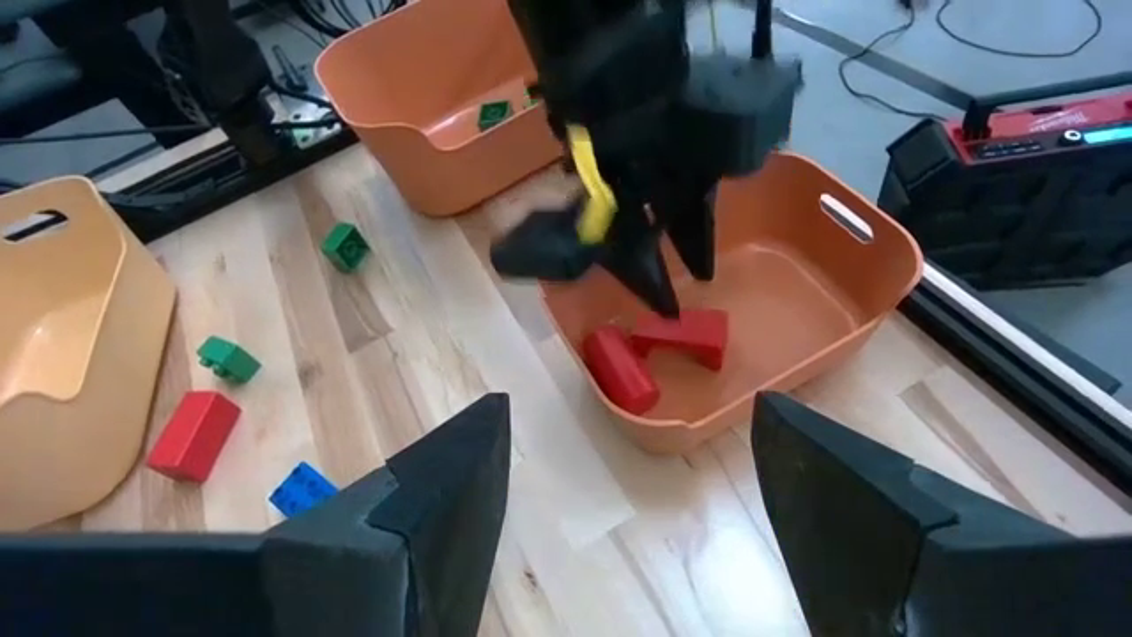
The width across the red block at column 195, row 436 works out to 41 mm.
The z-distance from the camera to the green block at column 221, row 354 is 452 mm.
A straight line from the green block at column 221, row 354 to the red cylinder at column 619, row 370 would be 319 mm long.
